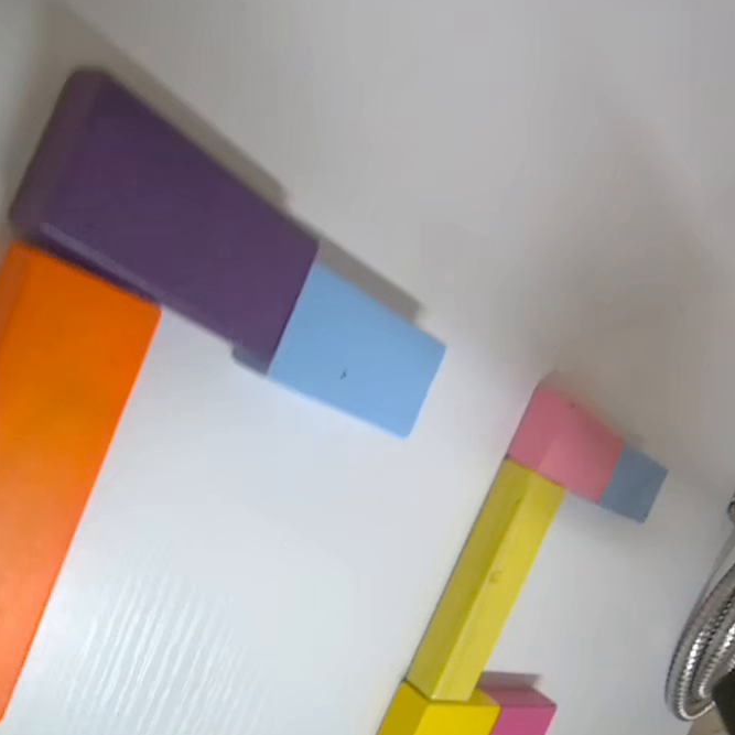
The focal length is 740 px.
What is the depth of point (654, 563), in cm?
41.9
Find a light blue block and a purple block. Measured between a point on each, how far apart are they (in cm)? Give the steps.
Light blue block: pixel (353, 358), depth ≈ 18.6 cm
Purple block: pixel (132, 202), depth ≈ 13.6 cm
Difference in the image plane ≈ 4.9 cm
Depth difference = 18.6 - 13.6 = 5.0 cm
Distance = √(difference in the image plane² + depth difference²) = √(4.9² + 5.0²) = 7.0 cm
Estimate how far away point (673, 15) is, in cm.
25.8
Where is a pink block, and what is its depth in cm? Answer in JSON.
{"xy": [566, 445], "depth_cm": 27.7}
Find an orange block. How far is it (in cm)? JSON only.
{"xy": [44, 381], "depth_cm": 13.7}
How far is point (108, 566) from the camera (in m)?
0.175
